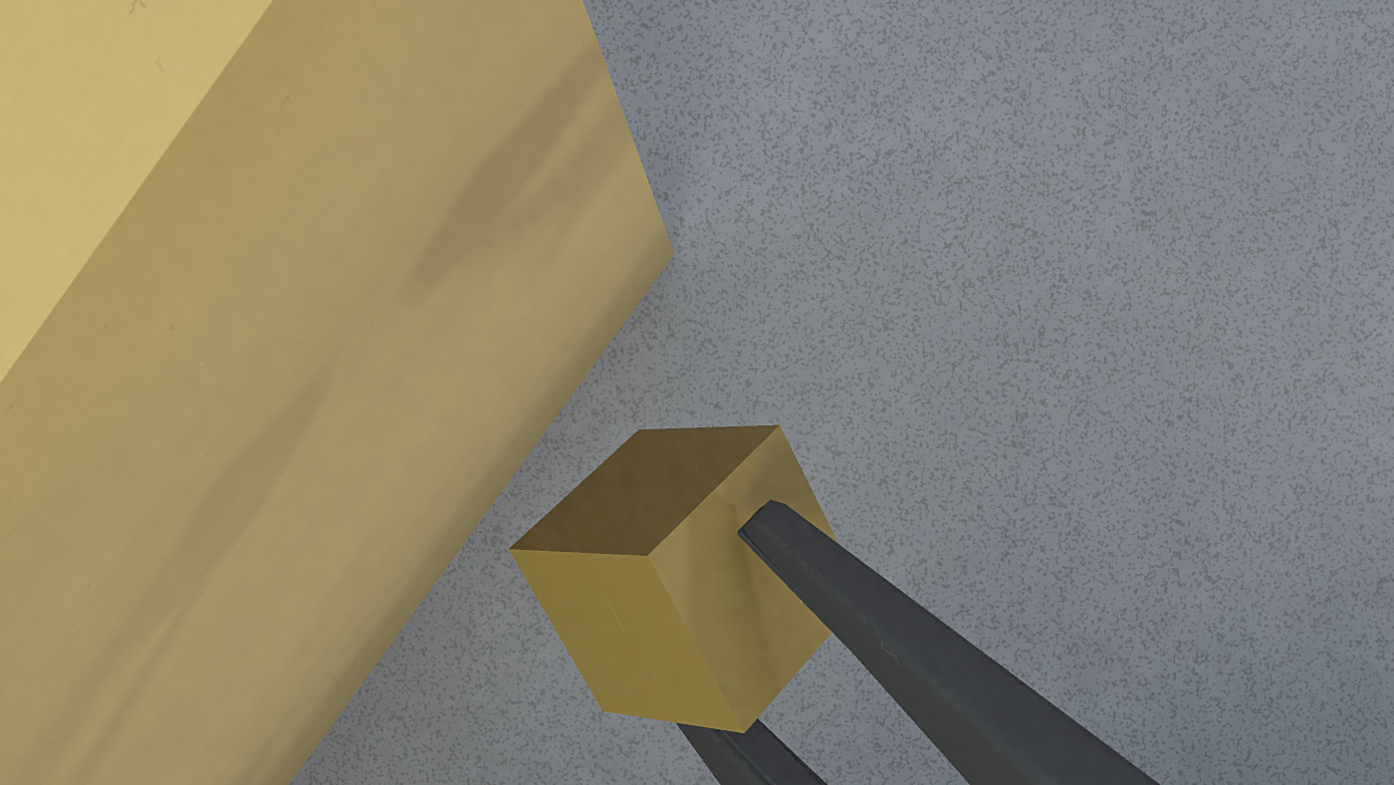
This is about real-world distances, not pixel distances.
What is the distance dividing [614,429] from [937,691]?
40.05 inches

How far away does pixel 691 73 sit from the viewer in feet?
4.004

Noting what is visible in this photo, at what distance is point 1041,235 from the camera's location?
1.225 metres

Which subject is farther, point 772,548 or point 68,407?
point 772,548

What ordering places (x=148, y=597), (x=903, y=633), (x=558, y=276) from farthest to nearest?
(x=558, y=276)
(x=148, y=597)
(x=903, y=633)

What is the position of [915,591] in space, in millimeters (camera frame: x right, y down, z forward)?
(157, 142, 1236)

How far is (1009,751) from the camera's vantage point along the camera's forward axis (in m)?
0.215

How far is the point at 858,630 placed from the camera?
22.2 centimetres

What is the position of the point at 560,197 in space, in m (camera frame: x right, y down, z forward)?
(-0.031, -0.044, 0.386)

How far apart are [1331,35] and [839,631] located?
3.673ft

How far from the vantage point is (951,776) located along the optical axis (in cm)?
124.1

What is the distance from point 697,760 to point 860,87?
1.623ft

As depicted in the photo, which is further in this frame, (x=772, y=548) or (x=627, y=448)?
(x=627, y=448)

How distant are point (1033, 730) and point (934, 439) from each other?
1022 millimetres

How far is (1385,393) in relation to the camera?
123.0 cm

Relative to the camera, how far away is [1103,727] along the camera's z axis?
124.0 centimetres

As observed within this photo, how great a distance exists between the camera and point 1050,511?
123.3 centimetres

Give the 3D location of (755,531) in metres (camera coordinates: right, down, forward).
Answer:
(0.008, 0.018, 0.226)

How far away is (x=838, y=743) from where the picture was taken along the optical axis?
1.241 metres

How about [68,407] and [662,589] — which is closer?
[68,407]

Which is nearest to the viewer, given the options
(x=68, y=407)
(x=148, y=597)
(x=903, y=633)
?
(x=68, y=407)

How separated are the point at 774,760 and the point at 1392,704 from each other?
110.5cm
